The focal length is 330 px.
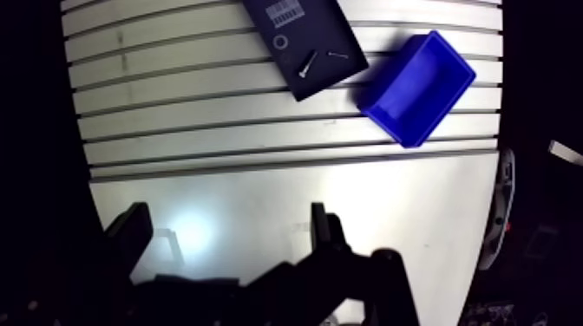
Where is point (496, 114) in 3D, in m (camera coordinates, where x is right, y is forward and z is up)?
(0.396, 0.535, 0.109)

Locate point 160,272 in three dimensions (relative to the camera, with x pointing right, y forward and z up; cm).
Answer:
(-26.4, 63.2, -20.9)

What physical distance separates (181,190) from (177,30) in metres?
0.275

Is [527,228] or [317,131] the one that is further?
[527,228]

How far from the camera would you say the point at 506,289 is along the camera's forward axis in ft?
6.562

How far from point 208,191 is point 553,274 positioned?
9.392ft

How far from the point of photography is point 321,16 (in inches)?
18.53

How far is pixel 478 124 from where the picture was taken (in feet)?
1.776

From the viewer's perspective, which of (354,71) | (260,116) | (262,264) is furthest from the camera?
(262,264)

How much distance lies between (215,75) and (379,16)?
0.919 ft

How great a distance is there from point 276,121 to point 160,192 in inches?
9.57

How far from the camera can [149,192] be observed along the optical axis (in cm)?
56.9

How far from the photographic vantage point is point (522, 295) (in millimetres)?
2048

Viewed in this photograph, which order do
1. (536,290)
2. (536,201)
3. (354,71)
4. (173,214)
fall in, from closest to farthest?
(354,71) → (173,214) → (536,201) → (536,290)

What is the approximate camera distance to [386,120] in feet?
1.709

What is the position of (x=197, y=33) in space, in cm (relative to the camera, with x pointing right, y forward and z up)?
(-14.4, 48.1, 22.0)

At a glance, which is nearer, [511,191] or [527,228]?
[511,191]

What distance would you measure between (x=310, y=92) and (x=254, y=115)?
3.84 inches

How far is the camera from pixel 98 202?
0.573 metres

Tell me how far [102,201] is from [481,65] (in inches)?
29.55

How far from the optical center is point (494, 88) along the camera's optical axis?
1.698 ft

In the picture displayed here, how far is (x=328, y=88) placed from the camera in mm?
521

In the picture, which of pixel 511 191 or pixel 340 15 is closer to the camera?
pixel 340 15
